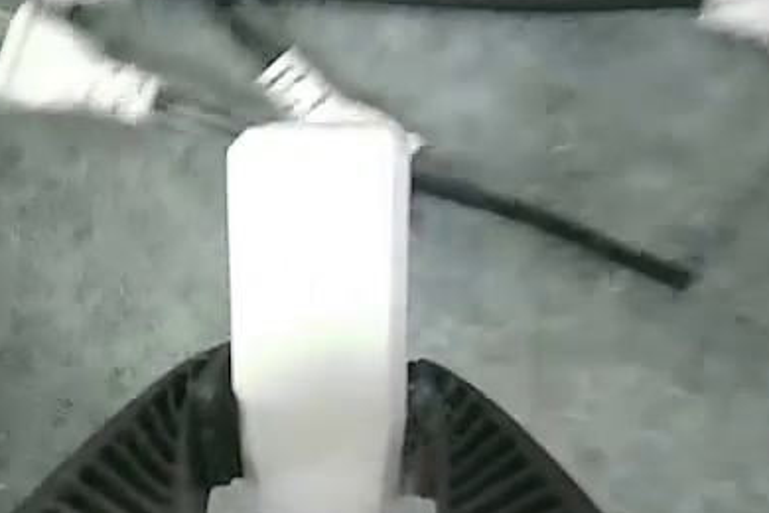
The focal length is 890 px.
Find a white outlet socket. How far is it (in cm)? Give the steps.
Position in the image: (320, 310)
Edges: (231, 340), (405, 340)
Apparent size = 405 - 231 = 174 px
Actual size ≈ 2.3 cm
Depth = focal length · actual size / apparent size = 890 · 2.3 / 174 = 11.8 cm
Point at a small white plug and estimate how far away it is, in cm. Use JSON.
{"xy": [302, 83], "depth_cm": 21.7}
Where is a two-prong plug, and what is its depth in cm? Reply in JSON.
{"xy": [52, 70], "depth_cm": 21.5}
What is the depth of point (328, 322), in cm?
11.9
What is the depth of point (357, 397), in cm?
11.9
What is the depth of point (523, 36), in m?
0.215
